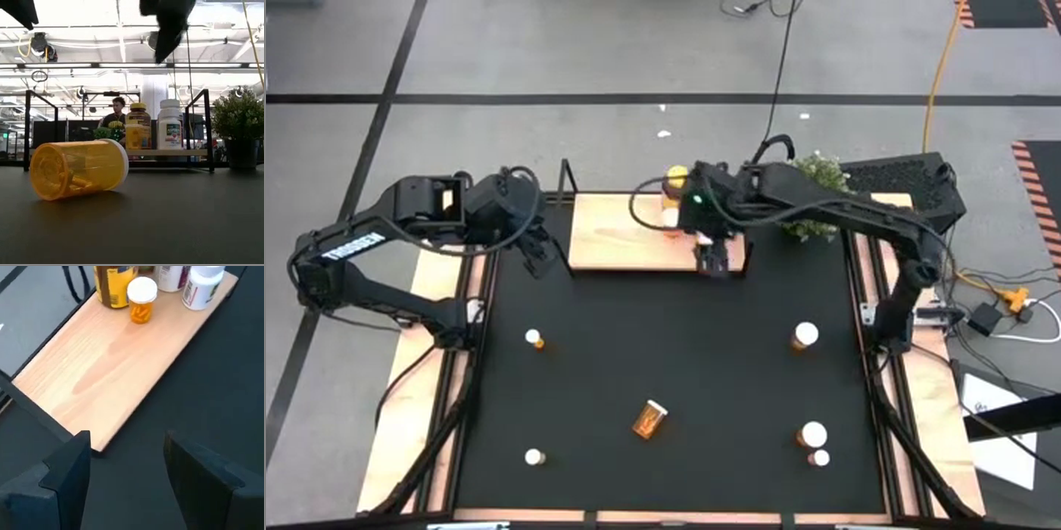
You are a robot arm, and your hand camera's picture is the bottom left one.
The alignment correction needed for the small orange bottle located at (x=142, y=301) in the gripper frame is 1.8 in right and 2.9 in up.
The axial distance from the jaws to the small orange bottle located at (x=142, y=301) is 11.6 in.
